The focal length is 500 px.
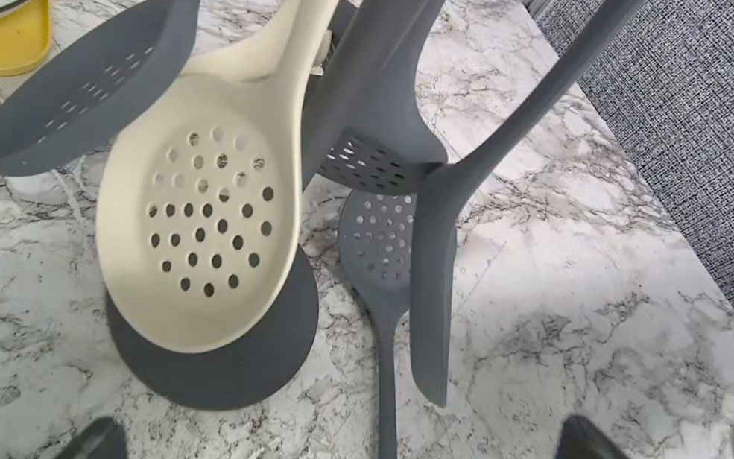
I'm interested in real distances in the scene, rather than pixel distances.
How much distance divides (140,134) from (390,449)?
0.759 ft

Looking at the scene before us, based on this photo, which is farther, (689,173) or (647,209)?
(689,173)

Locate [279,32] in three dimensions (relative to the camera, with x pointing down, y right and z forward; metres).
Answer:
(-0.058, -0.028, 0.149)

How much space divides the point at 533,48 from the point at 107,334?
693mm

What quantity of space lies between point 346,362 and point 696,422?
14.18 inches

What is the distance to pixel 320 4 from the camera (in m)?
0.129

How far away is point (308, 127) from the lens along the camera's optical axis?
0.199m

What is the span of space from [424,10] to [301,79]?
0.055m

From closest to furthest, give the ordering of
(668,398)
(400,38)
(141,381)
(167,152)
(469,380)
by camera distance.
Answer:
(400,38) → (167,152) → (141,381) → (469,380) → (668,398)

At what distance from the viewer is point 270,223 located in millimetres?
182

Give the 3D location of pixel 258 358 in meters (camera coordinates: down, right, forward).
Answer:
(0.074, -0.069, 0.323)

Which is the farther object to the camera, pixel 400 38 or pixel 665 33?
pixel 665 33

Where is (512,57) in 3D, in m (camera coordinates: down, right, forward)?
(-0.231, 0.206, 0.706)

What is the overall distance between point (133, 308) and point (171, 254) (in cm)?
2.4

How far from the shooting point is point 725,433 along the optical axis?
52.5 cm

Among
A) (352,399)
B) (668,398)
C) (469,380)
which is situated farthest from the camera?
(668,398)

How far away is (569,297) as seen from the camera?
19.99 inches

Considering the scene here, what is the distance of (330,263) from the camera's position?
0.385 metres

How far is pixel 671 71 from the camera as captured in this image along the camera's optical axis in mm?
735

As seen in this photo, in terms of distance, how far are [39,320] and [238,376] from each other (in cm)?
11.5

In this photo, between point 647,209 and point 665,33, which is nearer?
point 647,209

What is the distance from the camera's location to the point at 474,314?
1.429 feet

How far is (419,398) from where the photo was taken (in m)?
0.373
